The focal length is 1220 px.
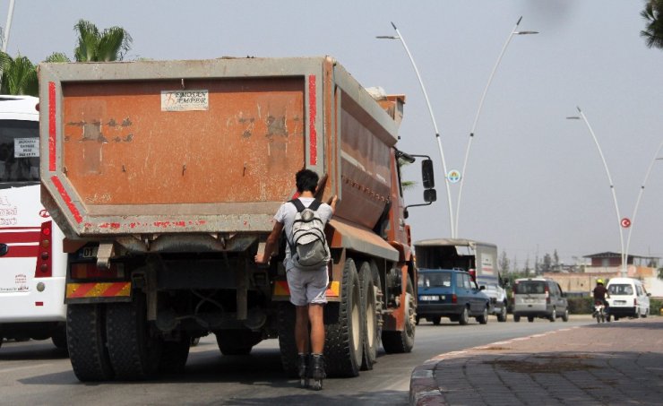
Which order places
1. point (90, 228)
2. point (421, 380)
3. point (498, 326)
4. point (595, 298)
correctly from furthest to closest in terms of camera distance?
point (595, 298), point (498, 326), point (90, 228), point (421, 380)

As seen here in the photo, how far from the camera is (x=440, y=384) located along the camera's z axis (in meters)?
9.07

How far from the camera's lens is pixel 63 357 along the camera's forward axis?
1716cm

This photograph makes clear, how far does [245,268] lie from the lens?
11.4 m

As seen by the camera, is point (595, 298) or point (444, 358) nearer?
point (444, 358)

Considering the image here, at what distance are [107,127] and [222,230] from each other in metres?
1.48

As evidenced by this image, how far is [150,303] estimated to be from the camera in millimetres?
11539

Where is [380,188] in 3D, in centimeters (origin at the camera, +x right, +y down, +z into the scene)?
(60, -18, 1494)

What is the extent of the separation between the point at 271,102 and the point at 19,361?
6.70m

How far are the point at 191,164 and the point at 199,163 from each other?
0.26 ft

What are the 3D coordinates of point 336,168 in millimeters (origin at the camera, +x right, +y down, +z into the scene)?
(45, -322, 11281)

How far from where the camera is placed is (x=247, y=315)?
11656 mm

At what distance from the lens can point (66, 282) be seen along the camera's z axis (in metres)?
11.6

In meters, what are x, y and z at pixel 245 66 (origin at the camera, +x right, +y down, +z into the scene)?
(-0.78, -1.24, 11.17)

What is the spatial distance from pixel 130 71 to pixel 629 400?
5.65 metres

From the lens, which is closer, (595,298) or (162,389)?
(162,389)

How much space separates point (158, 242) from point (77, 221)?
0.77 metres

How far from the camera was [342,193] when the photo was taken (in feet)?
39.0

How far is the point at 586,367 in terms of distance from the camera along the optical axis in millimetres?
10578

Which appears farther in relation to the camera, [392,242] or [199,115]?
[392,242]

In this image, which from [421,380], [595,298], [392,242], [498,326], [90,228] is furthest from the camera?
[595,298]

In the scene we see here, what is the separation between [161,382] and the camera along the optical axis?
39.1 ft

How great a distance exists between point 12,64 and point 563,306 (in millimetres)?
26071
